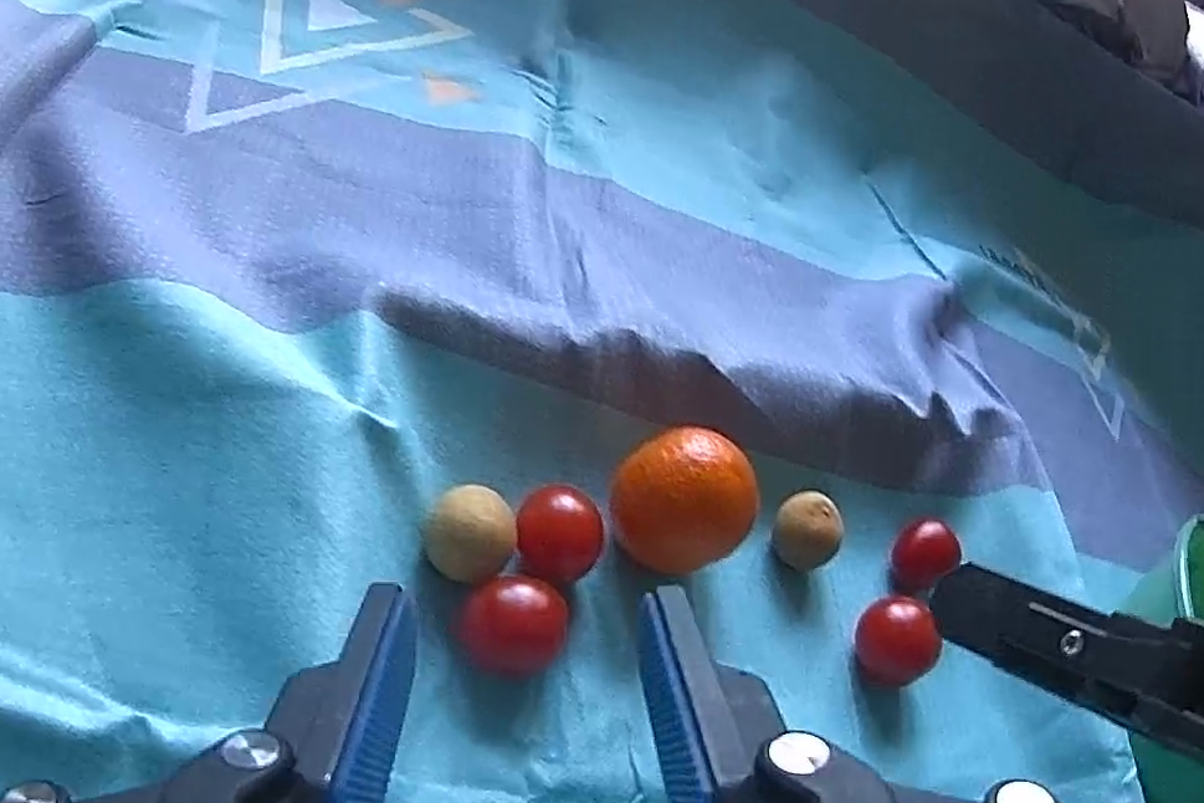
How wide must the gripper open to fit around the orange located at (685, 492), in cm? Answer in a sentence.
A gripper closing on the orange located at (685, 492) needs an opening of about 4.5 cm.
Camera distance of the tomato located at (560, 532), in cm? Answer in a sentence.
From where the picture was taken, the tomato located at (560, 532) is about 21.0 cm away.
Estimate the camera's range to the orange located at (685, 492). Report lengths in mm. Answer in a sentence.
The orange located at (685, 492) is at a depth of 213 mm.
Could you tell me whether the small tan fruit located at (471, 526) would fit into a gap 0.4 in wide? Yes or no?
No.
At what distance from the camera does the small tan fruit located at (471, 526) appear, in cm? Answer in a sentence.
In this image, the depth of the small tan fruit located at (471, 526) is roughly 20.1 cm.
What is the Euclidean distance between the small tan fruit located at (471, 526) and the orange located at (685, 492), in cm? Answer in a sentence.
Between the small tan fruit located at (471, 526) and the orange located at (685, 492), the distance is 6.1 cm.
